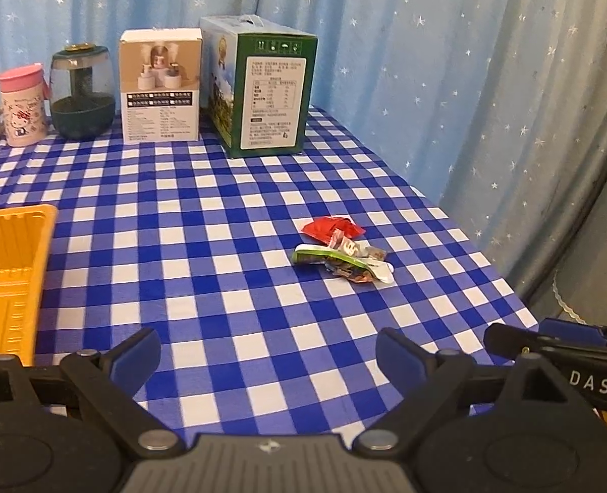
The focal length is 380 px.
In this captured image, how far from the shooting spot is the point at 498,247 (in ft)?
3.83

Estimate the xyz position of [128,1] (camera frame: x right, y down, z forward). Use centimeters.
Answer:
(-38.8, -56.7, 66.2)

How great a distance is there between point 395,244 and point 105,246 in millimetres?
354

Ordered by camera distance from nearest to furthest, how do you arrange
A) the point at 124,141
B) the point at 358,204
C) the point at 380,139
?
the point at 358,204
the point at 124,141
the point at 380,139

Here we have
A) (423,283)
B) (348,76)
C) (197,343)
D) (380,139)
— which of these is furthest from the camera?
(380,139)

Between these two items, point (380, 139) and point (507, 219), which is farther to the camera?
point (507, 219)

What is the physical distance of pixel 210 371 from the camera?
298 millimetres

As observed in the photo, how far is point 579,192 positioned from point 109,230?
1.33 metres

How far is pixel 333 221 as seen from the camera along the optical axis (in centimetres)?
45.0

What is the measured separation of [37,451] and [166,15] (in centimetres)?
92.7

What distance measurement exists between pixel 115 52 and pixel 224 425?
834 mm

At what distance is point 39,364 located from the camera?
0.26 metres

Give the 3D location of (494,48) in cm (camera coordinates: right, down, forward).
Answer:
(53.4, -53.1, 82.7)

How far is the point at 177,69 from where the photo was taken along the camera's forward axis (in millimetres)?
522

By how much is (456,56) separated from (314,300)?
0.82 m

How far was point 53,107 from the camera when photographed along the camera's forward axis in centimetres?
52.4

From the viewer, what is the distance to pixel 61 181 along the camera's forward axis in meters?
0.46

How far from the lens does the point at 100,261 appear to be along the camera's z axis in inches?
14.31

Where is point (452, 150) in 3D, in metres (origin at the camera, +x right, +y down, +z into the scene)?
(0.450, -0.283, 1.043)

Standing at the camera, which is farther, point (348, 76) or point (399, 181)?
point (348, 76)

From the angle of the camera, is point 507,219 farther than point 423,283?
Yes

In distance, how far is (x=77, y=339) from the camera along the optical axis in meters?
0.29

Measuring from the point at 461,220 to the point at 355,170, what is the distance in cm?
70.7
